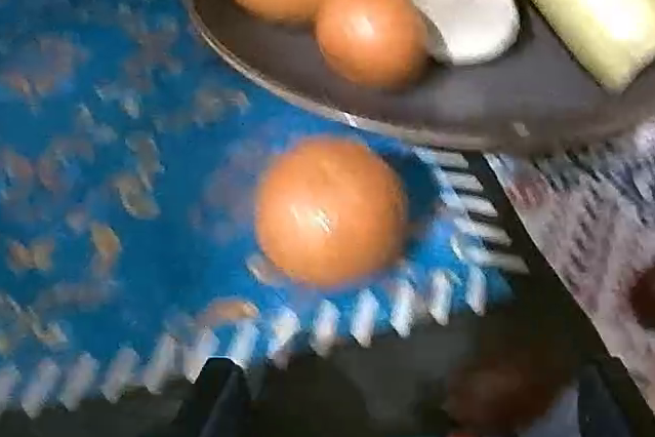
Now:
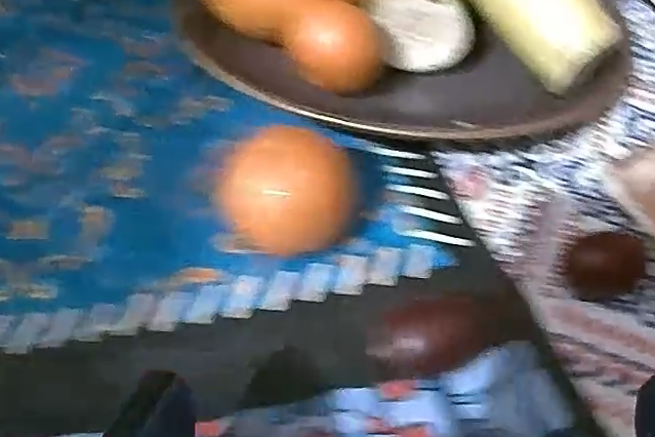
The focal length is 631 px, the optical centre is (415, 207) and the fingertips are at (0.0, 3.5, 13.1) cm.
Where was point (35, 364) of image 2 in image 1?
[51, 427]
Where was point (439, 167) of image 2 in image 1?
[491, 177]
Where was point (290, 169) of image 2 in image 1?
[328, 180]
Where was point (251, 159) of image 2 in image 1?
[282, 169]
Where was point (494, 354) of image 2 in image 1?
[564, 397]
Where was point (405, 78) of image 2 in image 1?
[448, 72]
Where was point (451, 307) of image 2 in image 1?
[515, 343]
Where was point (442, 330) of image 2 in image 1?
[507, 371]
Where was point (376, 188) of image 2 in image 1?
[425, 202]
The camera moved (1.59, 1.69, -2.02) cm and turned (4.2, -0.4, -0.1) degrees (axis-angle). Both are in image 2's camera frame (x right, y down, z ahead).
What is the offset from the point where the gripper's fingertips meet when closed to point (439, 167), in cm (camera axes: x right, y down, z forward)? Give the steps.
In image 1: (491, 177)
Lens distortion: small
With the camera's turn undone = (491, 177) rotated by (-4.2, 0.4, 0.1) degrees = (495, 223)
Shift in x = 495 − 439 = 56 px
Pixels from centre = 495 − 415 = 80 px
Depth = (focal length × move right − pixels from centre × move ahead) / shift = (631 × 1.59 − 80 × (-2.02)) / 56 = (1003.29 − (-161.6)) / 56 = 1164.89 / 56 = 20.8 cm
Right of the camera = (x − centre x) × depth / focal length = (439 − 415) × 20.8 / 631 = 0.8 cm
Down from the camera = (y − centre y) × depth / focal length = (167 − 207) × 20.8 / 631 = -1.3 cm
From the fingertips = (right, down, depth) − fingertips = (0.8, -1.3, 20.8) − (0.0, 3.5, 13.1) = (0.8, -4.8, 7.7) cm
Between the fingers? no
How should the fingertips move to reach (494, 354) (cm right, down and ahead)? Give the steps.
In image 1: (564, 397)
Lens distortion: small
With the camera's turn undone = (564, 397) rotated by (-4.2, 0.4, 0.1) degrees = (572, 449)
Shift in y = 449 − 354 = 95 px
Pixels from centre = 449 − 207 = 242 px
Depth = (focal length × move down − pixels from centre × move ahead) / shift = (631 × 1.69 − 242 × (-2.02)) / 95 = (1066.39 − (-488.84)) / 95 = 1555.23 / 95 = 16.4 cm
Right of the camera = (x − centre x) × depth / focal length = (494 − 415) × 16.4 / 631 = 2.1 cm
Down from the camera = (y − centre y) × depth / focal length = (354 − 207) × 16.4 / 631 = 3.8 cm
From the fingertips = (right, down, depth) − fingertips = (2.1, 3.8, 16.4) − (0.0, 3.5, 13.1) = (2.1, 0.3, 3.3) cm
Between the fingers? no
